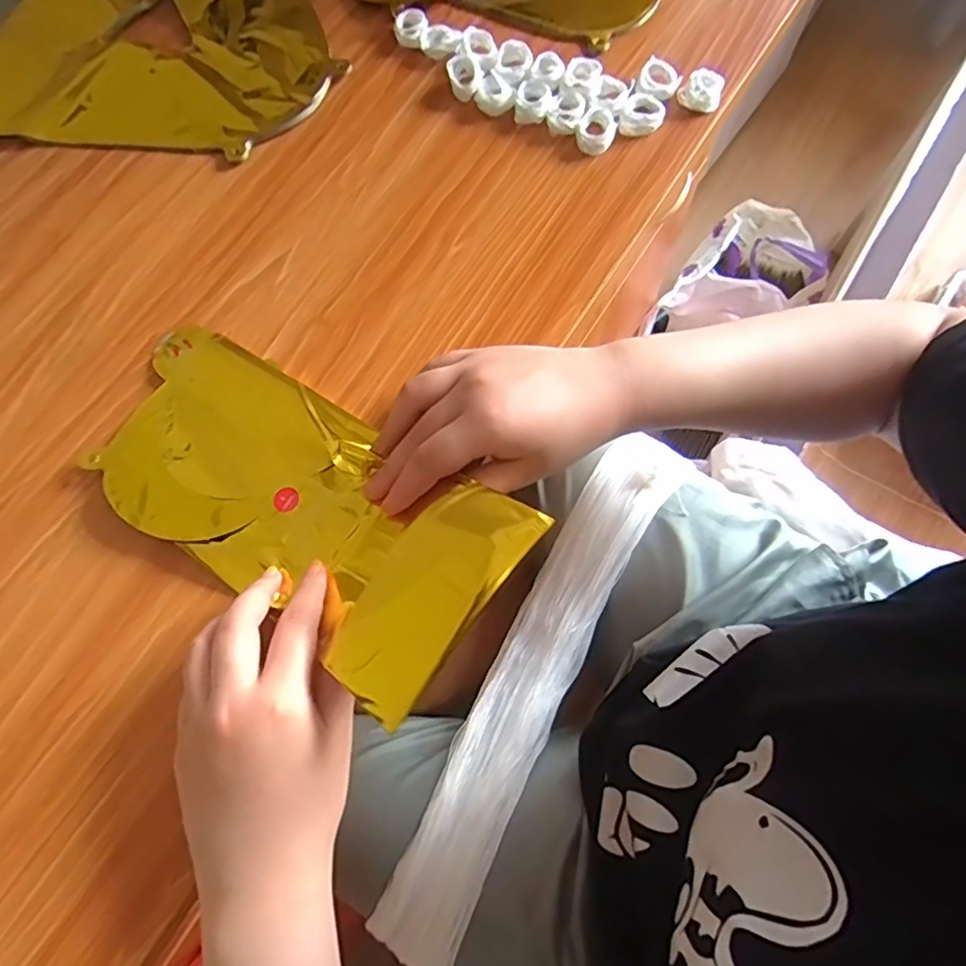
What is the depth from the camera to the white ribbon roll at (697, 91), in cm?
43.2
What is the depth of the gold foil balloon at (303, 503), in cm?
34.8
